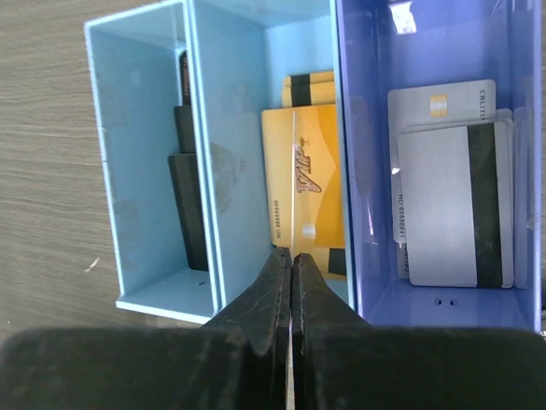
[request] How far away from the viewer does the spot at pixel 287,269 sit? Report lengths in inches.
[reply] The depth at the spot at pixel 287,269 is 4.6 inches.
[request] What depth does the camera see the spot at pixel 70,275 at? Report lengths in inches.
[reply] Looking through the camera, the spot at pixel 70,275 is about 15.3 inches away.
[request] Next, the distance between the spot at pixel 287,269 and the spot at pixel 413,11. Report lengths in inches.
[reply] Measured in 3D, the distance from the spot at pixel 287,269 to the spot at pixel 413,11 is 6.9 inches.
